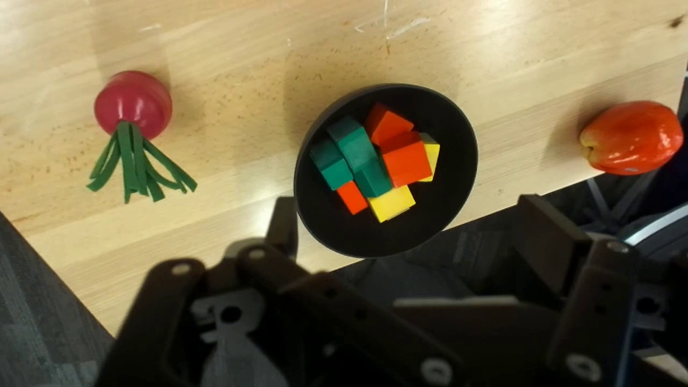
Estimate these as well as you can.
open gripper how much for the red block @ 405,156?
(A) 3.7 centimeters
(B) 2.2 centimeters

A

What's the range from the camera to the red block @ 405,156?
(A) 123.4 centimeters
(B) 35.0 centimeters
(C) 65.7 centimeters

B

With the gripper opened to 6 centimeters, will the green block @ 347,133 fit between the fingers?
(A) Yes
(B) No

A

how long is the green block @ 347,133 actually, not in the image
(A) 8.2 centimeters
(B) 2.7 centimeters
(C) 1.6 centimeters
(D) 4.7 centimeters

D

